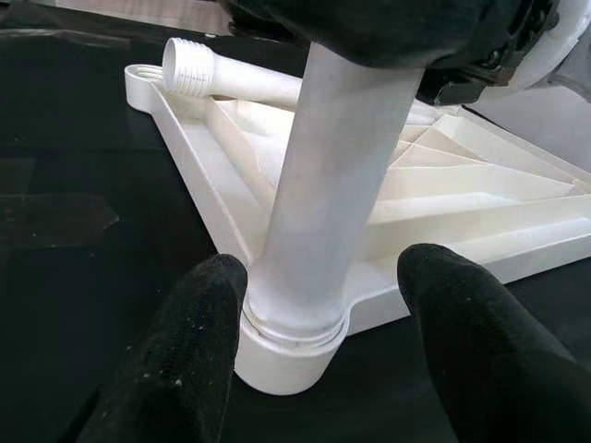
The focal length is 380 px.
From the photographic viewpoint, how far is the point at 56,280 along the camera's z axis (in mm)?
185

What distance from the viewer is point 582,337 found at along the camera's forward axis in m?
0.246

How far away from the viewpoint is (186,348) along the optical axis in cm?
6.3

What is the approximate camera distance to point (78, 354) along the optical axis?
0.157 m

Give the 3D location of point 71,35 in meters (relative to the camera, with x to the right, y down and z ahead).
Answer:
(-0.288, -0.248, 0.480)

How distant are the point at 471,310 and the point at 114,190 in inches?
9.54

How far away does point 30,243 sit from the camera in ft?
0.659

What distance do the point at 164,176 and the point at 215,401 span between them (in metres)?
0.232

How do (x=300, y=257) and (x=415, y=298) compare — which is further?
(x=300, y=257)

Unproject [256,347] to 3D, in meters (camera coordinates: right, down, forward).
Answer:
(-0.015, 0.047, 0.145)

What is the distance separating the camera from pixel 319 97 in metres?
0.104

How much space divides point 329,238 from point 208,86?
234mm

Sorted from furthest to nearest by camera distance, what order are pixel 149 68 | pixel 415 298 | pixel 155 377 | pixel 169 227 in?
pixel 149 68 → pixel 169 227 → pixel 415 298 → pixel 155 377

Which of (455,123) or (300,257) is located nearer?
(300,257)

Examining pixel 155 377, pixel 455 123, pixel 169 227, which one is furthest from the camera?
pixel 455 123

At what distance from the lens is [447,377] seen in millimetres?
72

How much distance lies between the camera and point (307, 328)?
0.470 ft

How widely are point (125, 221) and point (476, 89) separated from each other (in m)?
0.203

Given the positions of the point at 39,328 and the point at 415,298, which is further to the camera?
the point at 39,328

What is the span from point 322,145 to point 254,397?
11.2cm

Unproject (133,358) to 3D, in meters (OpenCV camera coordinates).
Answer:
(-0.026, 0.021, 0.061)

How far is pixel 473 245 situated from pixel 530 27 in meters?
0.201

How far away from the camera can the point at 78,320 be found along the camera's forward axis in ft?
0.557
